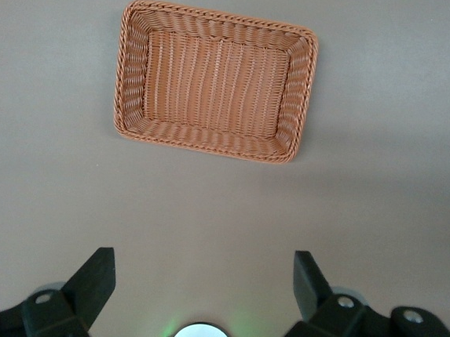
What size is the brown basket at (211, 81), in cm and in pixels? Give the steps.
True span ~ 34.4 cm
Opposite edges: (118, 65), (309, 98)
Span in the image = sqrt((309 - 118)**2 + (98 - 65)**2) = 194 px
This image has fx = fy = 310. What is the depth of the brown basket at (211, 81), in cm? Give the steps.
Depth = focal length * true span / span in the image = 310 * 34.4 / 194 = 55.0 cm
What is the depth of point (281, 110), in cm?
59.8
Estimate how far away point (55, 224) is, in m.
0.67
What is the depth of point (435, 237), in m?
0.66
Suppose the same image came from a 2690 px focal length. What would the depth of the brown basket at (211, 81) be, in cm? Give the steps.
Depth = focal length * true span / span in the image = 2690 * 34.4 / 194 = 477.0 cm
